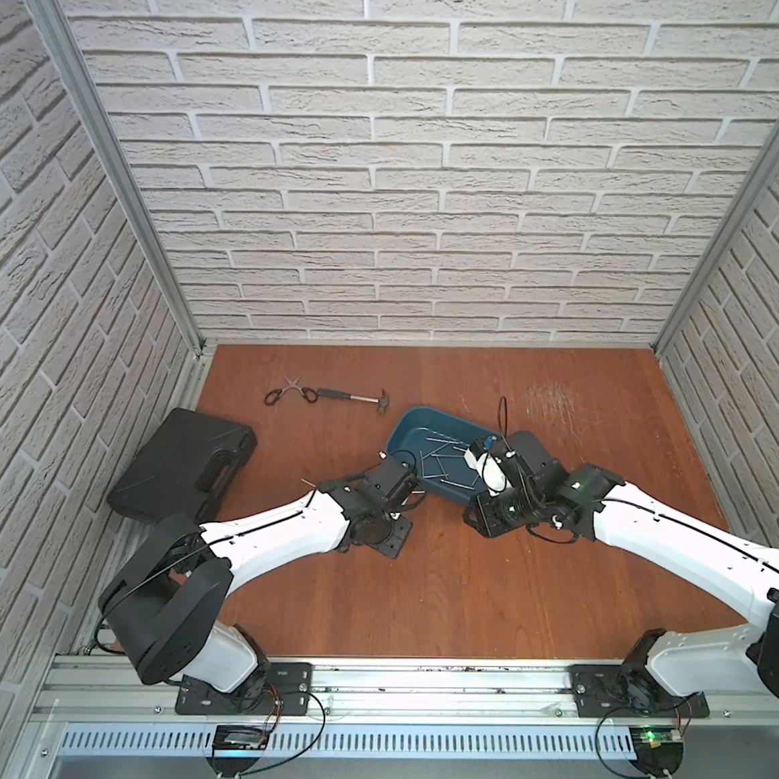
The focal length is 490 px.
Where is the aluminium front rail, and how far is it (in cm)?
(355, 712), 74.8 cm
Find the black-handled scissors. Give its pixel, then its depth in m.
(273, 397), 1.120 m
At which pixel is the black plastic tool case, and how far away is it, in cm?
(188, 450), 96.5 cm
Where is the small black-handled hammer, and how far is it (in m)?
(382, 402), 1.103 m
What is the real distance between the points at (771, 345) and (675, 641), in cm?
58.6
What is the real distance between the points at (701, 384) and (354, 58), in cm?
97.6
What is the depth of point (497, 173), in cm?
93.2
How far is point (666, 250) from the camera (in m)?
1.06
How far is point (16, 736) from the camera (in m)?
0.71
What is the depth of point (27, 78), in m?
0.71
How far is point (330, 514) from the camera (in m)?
0.59
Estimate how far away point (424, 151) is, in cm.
89.8
